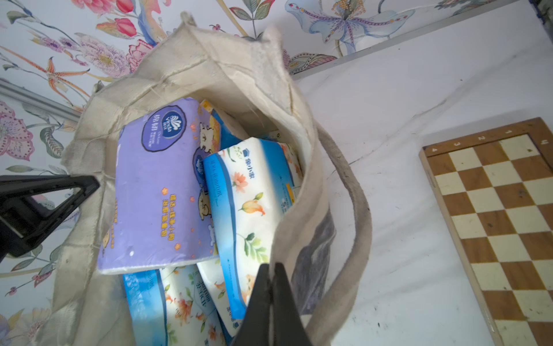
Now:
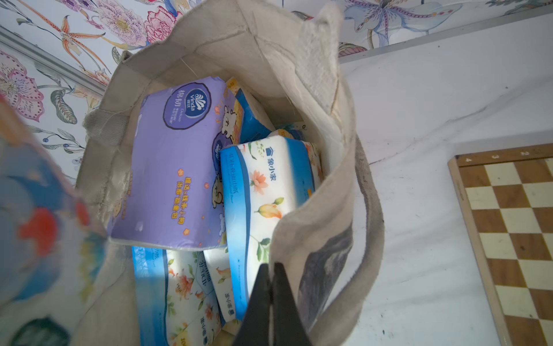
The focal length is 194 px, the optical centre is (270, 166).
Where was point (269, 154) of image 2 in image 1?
moved
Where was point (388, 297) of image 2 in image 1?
[379, 289]
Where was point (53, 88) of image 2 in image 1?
[42, 126]
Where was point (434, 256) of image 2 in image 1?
[416, 243]
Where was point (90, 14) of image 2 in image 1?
[74, 53]
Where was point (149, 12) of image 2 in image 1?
[130, 46]
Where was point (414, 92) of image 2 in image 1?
[382, 93]
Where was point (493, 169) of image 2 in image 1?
[457, 156]
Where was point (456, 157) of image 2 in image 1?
[424, 149]
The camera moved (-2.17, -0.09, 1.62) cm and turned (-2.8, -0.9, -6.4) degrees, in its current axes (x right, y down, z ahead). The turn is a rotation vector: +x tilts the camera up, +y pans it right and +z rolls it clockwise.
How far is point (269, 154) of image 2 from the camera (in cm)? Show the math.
Same point in image 1: it moved, so can't triangulate
Depth by eye ≈ 14.2 cm
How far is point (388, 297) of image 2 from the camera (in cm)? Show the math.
Same point in image 1: (379, 289)
Lens distortion: small, but non-square pixels can throw off triangulation
Depth by eye ≈ 27.6 cm
